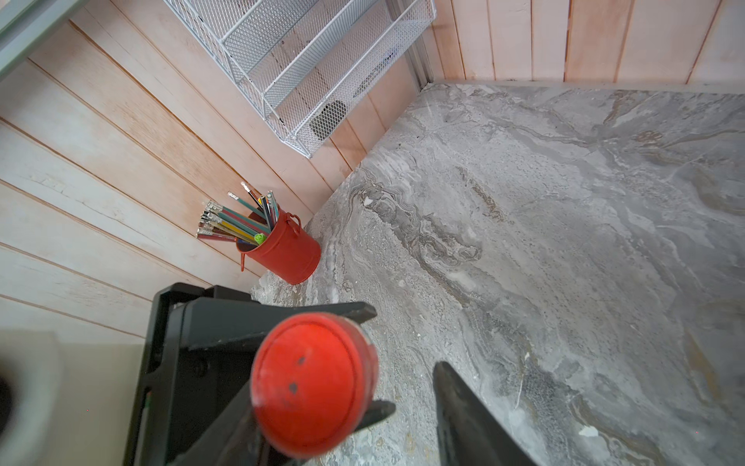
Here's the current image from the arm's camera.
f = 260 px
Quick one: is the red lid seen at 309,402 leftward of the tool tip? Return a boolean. True
